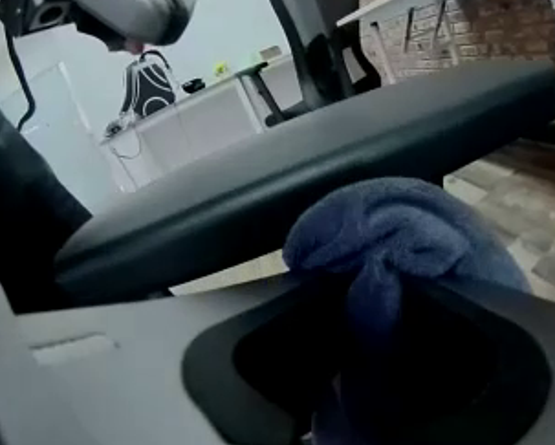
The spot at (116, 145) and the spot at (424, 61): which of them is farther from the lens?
The spot at (116, 145)
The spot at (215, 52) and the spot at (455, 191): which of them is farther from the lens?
The spot at (215, 52)
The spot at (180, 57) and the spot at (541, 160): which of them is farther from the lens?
The spot at (180, 57)
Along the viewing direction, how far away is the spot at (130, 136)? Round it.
2.1 meters
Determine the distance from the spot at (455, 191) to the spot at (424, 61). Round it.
0.9 meters
